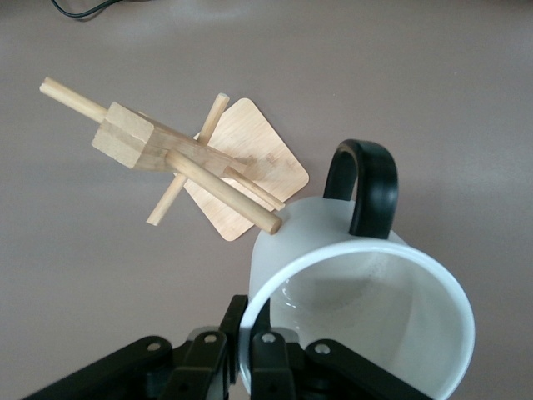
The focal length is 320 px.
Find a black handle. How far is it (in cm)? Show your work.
Position in the image: (365, 162)
Edges: (353, 234), (371, 142)
Span in the image = √((371 − 353)² + (234 − 142)²) = 94 px
Physical span ≈ 3.7 cm
Distance from the camera = focal length × physical span / span in the image = 320 × 3.7 / 94 = 12.6 cm
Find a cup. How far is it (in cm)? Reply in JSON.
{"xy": [341, 279], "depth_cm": 20.4}
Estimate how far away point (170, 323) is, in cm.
51.7
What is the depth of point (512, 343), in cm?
48.2
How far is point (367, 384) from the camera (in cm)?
9.2
